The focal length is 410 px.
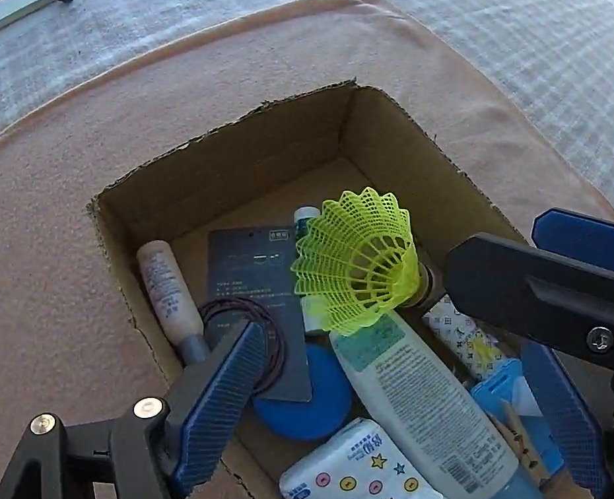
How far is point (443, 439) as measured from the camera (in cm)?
16.6

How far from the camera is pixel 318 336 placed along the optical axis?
20.4 centimetres

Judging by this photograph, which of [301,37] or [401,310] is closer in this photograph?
[401,310]

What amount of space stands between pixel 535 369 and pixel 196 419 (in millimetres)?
84

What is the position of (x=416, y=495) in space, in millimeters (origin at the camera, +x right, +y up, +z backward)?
(42, -109, -150)

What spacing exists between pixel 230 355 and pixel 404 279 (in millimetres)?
103

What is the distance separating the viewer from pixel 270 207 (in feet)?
0.800

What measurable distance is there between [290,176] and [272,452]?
0.161 metres

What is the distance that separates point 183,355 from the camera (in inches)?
7.14

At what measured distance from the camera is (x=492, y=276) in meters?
0.079

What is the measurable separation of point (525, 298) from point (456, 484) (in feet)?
0.437

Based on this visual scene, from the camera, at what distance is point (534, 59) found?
383mm

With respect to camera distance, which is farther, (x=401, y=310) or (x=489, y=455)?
(x=401, y=310)

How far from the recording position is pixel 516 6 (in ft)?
1.452

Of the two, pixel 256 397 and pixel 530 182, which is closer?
pixel 256 397

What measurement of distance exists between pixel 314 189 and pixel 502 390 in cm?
16.3

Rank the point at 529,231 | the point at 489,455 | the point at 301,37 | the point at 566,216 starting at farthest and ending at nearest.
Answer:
the point at 301,37 → the point at 529,231 → the point at 489,455 → the point at 566,216

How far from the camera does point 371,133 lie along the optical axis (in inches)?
9.29

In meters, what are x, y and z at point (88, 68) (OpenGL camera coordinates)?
(-0.195, 0.143, -0.286)

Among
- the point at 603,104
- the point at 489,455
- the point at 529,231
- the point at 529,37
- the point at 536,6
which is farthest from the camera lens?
the point at 536,6

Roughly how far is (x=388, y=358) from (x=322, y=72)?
0.769ft

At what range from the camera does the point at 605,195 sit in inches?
11.93

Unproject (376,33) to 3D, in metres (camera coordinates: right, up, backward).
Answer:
(0.060, 0.206, -0.345)
